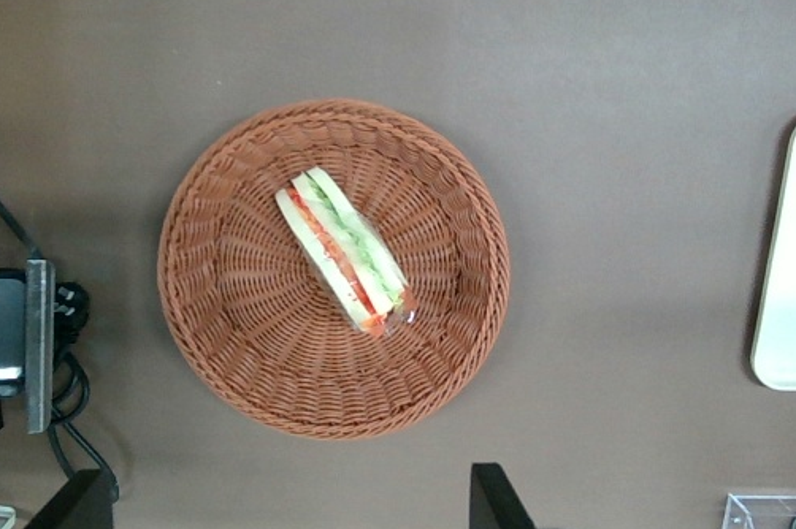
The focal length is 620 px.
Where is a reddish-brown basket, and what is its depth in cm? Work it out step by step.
Pixel: (262, 333)
Edges: (159, 269), (508, 269)
Size in the image = 508 - 159 = 349 px
Physical size ≈ 28.9 cm
Depth = focal length × physical size / size in the image = 620 × 28.9 / 349 = 51.3 cm
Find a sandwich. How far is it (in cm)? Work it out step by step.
Pixel: (346, 251)
Edges: (317, 272), (377, 233)
Size in the image = √((377 - 317)² + (272 - 233)²) = 72 px
Physical size ≈ 5.4 cm
Depth = focal length × physical size / size in the image = 620 × 5.4 / 72 = 46.5 cm
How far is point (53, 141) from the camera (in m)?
0.538
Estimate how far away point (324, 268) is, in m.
0.470
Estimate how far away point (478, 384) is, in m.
0.592
